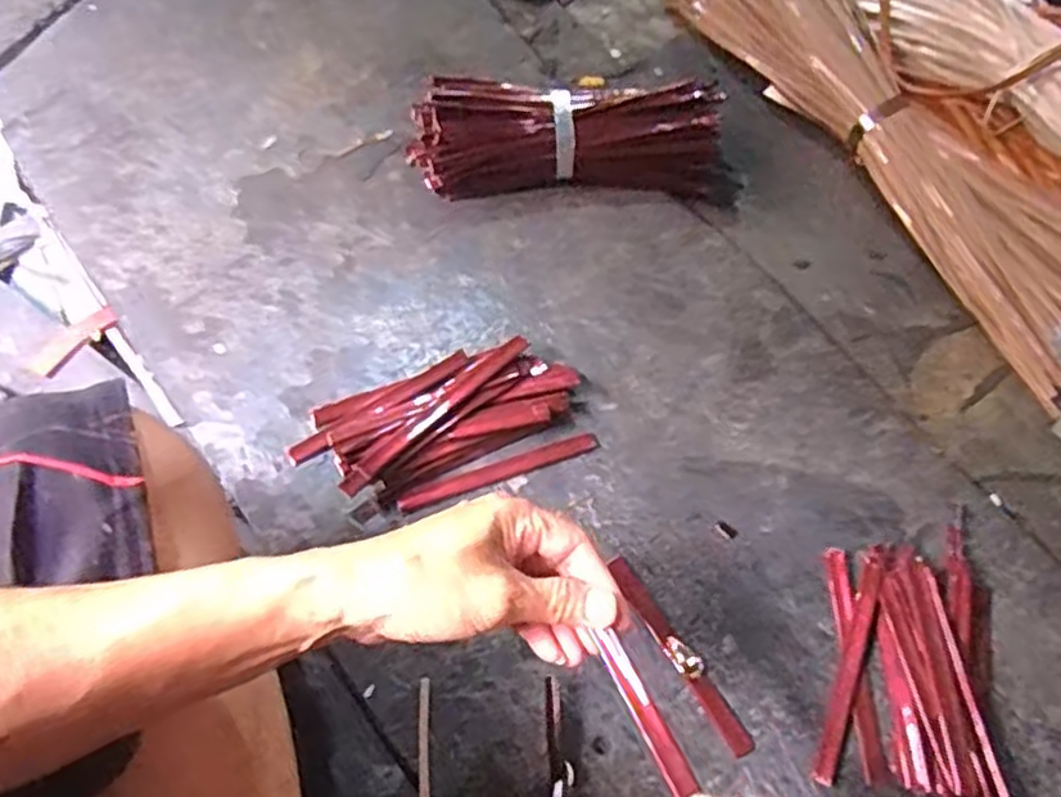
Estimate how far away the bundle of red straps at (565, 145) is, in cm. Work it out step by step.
Edges: (407, 145), (719, 150)
Physical size ≈ 26.1 cm
Apparent size = √((719 - 407)² + (150 - 145)²) = 312 px
Focal length ≈ 840 px
Distance from the camera = focal length · physical size / apparent size = 840 · 26.1 / 312 = 70.3 cm
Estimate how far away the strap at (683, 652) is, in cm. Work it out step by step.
Edges: (613, 557), (749, 754)
Physical size ≈ 15.7 cm
Apparent size = √((749 - 613)² + (754 - 557)²) = 239 px
Distance from the camera = focal length · physical size / apparent size = 840 · 15.7 / 239 = 55.2 cm
